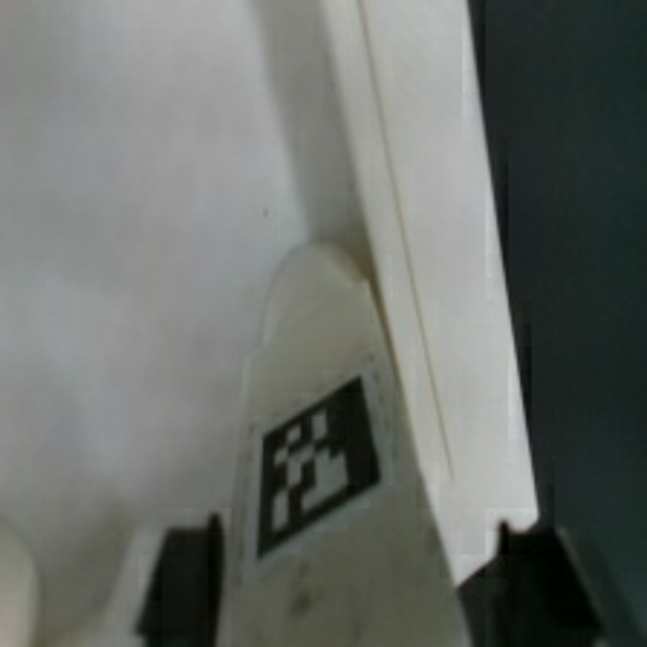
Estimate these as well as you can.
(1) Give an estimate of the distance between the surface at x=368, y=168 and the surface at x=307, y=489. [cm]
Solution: 4.7 centimeters
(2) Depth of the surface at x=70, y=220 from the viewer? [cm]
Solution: 12.6 centimeters
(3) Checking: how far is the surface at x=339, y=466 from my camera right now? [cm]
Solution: 7.6 centimeters
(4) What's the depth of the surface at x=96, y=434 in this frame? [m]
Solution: 0.140 meters
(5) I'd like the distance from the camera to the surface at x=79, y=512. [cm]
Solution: 14.5 centimeters
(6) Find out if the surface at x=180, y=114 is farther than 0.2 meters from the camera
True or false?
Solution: false
